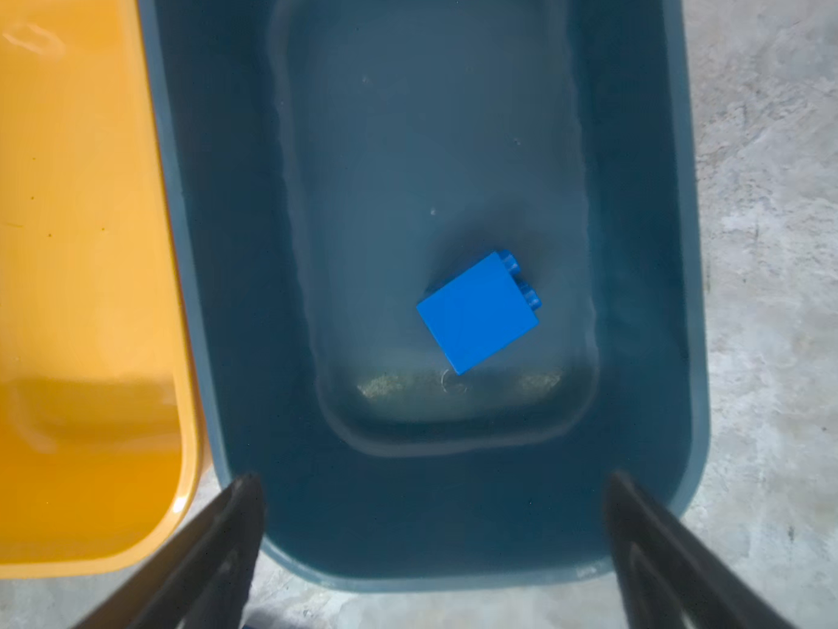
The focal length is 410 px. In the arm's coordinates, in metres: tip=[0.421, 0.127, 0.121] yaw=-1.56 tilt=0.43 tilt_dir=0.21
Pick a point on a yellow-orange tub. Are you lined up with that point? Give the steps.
Yellow-orange tub: pixel (41, 440)
Spot straight below the gripper: (450, 365)
Error right in the image ≈ -0.215 m
Error up in the image ≈ -0.041 m
Image right, in the arm's axes = (cos(yaw), sin(yaw)) = (cos(-1.56), sin(-1.56)) = (0.011, -1.000)
Image up, in the arm's axes = (-sin(yaw), cos(yaw)) = (1.000, 0.011)
Move = error right × image right + error up × image up = -0.215 × (0.011, -1.000) + (-0.041) × (1.000, 0.011) = (-0.043, 0.215) m
New position = tip + move = (0.421, 0.127) + (-0.043, 0.215) = (0.378, 0.342) m
Length of the move = √((-0.043)² + 0.215²) = 0.219 m
Lined up (within 0.02 m)? 0.219 ≥ 0.02, so no
